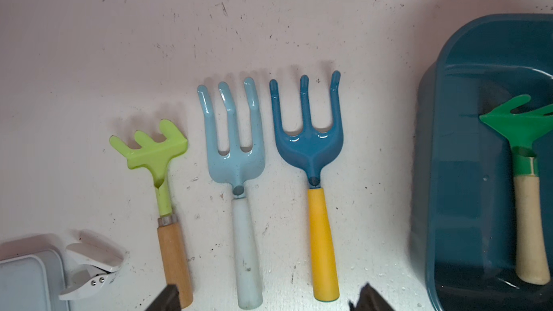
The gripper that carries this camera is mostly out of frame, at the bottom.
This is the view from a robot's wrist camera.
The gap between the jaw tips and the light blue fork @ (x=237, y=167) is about 7.8 in.
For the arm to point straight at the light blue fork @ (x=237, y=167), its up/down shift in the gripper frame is 2.3 in down.
